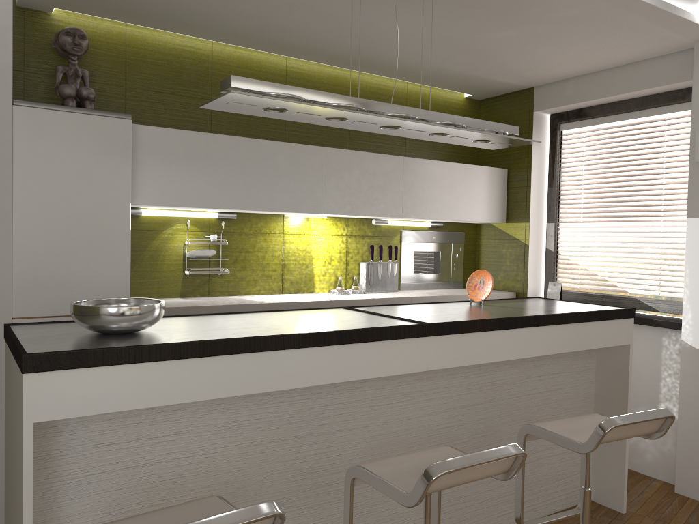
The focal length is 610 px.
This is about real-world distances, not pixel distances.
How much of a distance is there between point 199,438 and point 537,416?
1.85 metres

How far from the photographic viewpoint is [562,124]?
182 inches

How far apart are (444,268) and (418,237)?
1.24 ft

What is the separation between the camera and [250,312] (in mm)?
2739

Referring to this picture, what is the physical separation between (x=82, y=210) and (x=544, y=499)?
2.84 m

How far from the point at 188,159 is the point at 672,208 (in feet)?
10.1

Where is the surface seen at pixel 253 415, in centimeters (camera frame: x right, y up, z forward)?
(-36, -58, 229)

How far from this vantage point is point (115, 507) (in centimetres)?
203

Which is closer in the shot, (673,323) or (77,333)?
(77,333)

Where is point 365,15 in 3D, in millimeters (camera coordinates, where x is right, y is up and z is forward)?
(85, 1313, 3222)

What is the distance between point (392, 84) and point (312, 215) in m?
1.26

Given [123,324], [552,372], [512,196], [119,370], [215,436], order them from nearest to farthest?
1. [119,370]
2. [123,324]
3. [215,436]
4. [552,372]
5. [512,196]

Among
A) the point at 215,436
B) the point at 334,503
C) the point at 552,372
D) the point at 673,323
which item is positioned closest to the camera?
the point at 215,436

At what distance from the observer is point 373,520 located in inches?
103

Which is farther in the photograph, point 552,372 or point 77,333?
point 552,372

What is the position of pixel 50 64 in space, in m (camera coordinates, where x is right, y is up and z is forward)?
(-1.63, 1.08, 3.30)

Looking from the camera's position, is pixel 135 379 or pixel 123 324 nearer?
pixel 135 379

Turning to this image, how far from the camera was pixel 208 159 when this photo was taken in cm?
347

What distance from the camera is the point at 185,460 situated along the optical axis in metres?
2.15

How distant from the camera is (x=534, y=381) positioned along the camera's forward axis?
318 centimetres

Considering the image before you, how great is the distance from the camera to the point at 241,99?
2.26 meters

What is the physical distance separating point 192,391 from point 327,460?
0.79 meters

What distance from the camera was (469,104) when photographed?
16.5 feet
